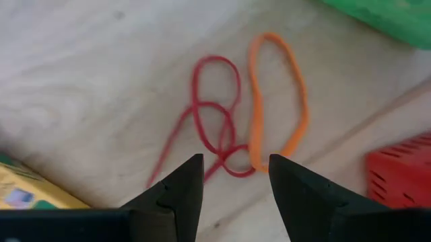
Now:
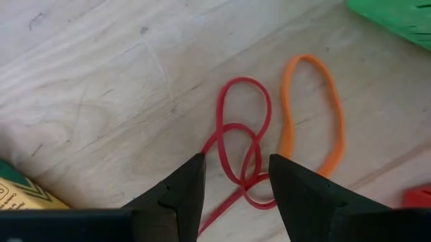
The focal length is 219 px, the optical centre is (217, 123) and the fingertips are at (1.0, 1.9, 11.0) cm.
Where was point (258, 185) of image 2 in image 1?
[234, 155]
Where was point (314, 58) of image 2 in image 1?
[276, 36]
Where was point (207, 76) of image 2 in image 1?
[181, 57]
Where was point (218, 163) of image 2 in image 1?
[196, 136]
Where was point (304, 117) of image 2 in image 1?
[271, 91]
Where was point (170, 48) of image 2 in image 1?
[145, 31]
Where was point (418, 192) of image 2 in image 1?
[379, 154]
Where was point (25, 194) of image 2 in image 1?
[15, 174]
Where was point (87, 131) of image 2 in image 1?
[72, 113]
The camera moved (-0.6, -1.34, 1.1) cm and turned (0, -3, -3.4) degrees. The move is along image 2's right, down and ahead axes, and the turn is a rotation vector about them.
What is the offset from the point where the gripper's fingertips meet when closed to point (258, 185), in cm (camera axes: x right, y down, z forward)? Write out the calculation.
Same point in image 1: (234, 155)
Lens distortion: small
Corrected for the turn = (234, 155) rotated by (0, 3, 3.4) degrees = (244, 156)
Disparity in y = 156 − 185 = -29 px
Pixels from centre = 156 − 123 = 33 px
Depth = (focal length × move down − pixels from centre × move ahead) / disparity = (219 × (-1.34) − 33 × 1.1) / (-29) = (-293.46 − 36.3) / (-29) = -329.76 / (-29) = 11.4 cm
Right of the camera = (x − centre x) × depth / focal length = (258 − 217) × 11.4 / 219 = 2.1 cm
Down from the camera = (y − centre y) × depth / focal length = (185 − 123) × 11.4 / 219 = 3.2 cm
From the fingertips = (right, down, depth) − fingertips = (2.1, 3.2, 11.4) − (1.0, 1.9, 11.0) = (1.1, 1.3, 0.4) cm
If I closed now, would that point be between the fingertips? maybe
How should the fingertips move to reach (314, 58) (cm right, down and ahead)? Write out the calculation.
Same point in image 1: (276, 36)
Lens distortion: small
Corrected for the turn = (276, 36) rotated by (0, 3, 3.4) degrees = (294, 39)
Disparity in x = 294 − 314 = -20 px
Pixels from centre = 294 − 217 = 77 px
Depth = (focal length × move right − pixels from centre × move ahead) / disparity = (219 × (-0.6) − 77 × 1.1) / (-20) = (-131.4 − 84.7) / (-20) = -216.1 / (-20) = 10.8 cm
Right of the camera = (x − centre x) × depth / focal length = (314 − 217) × 10.8 / 219 = 4.8 cm
Down from the camera = (y − centre y) × depth / focal length = (58 − 123) × 10.8 / 219 = -3.2 cm
From the fingertips = (right, down, depth) − fingertips = (4.8, -3.2, 10.8) − (1.0, 1.9, 11.0) = (3.8, -5.1, -0.2) cm
If I closed now, would that point be between the fingertips? no
